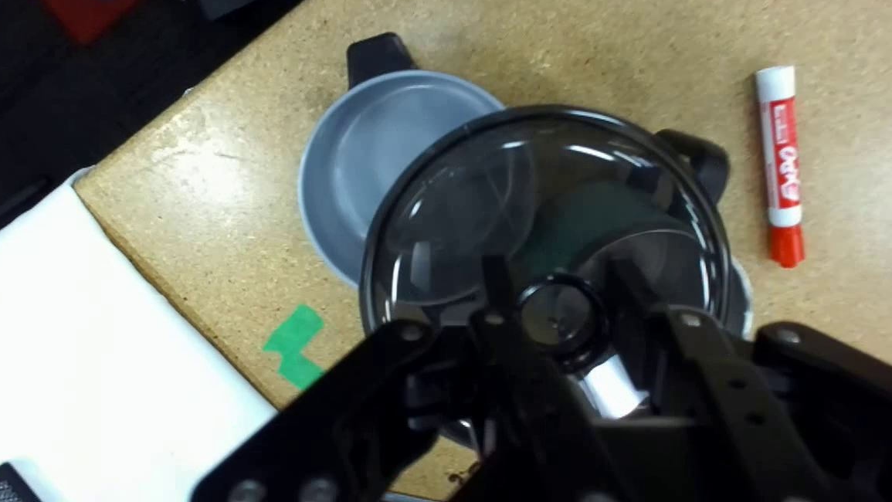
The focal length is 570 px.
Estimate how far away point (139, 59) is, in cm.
107.9
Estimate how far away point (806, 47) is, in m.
0.328
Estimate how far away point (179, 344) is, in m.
0.389
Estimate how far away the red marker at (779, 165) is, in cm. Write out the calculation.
True span ≈ 12.1 cm
Edges: (774, 67), (785, 266)
Apparent span = √((785 − 774)² + (266 − 67)²) = 199 px
Depth = focal length × true span / apparent span = 570 × 12.1 / 199 = 34.7 cm
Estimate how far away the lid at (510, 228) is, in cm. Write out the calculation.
True span ≈ 11.2 cm
Edges: (387, 196), (726, 284)
Apparent span = √((726 − 387)² + (284 − 196)²) = 350 px
Depth = focal length × true span / apparent span = 570 × 11.2 / 350 = 18.2 cm
